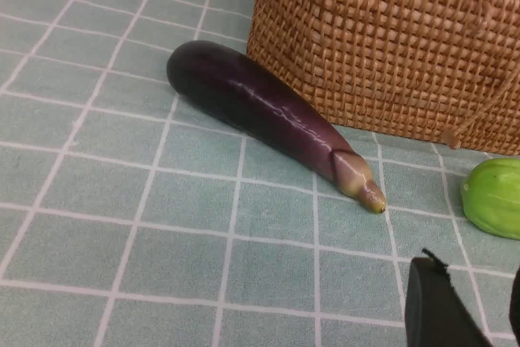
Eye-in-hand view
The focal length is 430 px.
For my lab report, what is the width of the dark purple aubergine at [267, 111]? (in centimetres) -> 3.8cm
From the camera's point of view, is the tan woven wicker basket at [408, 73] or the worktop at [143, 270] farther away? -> the tan woven wicker basket
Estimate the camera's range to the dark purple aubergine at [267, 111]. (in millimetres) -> 267mm
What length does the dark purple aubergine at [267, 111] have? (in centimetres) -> 15.0cm
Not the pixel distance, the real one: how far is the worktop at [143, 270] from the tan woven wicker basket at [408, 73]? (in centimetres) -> 19.9cm
